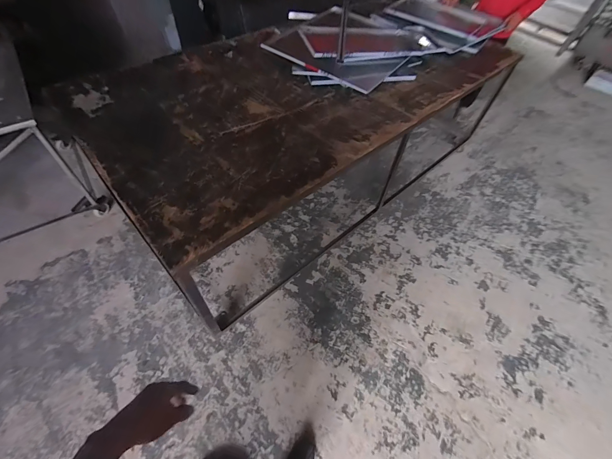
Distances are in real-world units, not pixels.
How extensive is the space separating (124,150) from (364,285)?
126.0 cm

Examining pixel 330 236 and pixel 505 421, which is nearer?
pixel 505 421

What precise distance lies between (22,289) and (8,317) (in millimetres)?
135

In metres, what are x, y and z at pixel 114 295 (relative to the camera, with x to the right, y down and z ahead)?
(-0.942, 0.325, 1.449)

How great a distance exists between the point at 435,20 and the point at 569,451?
2.441m

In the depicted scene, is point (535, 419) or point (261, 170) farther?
point (535, 419)

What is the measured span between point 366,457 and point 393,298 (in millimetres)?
708

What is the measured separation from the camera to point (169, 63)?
4.393 feet

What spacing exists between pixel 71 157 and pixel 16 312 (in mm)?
1002

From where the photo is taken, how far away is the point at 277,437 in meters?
1.188

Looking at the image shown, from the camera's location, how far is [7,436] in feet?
3.547

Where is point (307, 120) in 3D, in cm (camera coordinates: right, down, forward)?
(0.7, -48.1, 128.8)

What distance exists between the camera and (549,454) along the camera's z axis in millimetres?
1177

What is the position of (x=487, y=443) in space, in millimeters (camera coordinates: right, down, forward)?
(742, 878, 1204)

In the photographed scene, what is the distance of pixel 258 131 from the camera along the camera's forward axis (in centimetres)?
119.7

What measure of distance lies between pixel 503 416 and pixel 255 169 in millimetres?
1464

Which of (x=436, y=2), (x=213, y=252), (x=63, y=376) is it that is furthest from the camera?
(x=436, y=2)

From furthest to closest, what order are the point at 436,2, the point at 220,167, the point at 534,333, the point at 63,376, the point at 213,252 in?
the point at 436,2 → the point at 534,333 → the point at 63,376 → the point at 220,167 → the point at 213,252

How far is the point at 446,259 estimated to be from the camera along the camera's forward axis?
170.0 cm

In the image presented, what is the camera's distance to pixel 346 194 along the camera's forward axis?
1937mm

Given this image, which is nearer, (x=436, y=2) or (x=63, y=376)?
(x=63, y=376)

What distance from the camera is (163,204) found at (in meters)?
0.936

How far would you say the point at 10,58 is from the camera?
4.399 feet
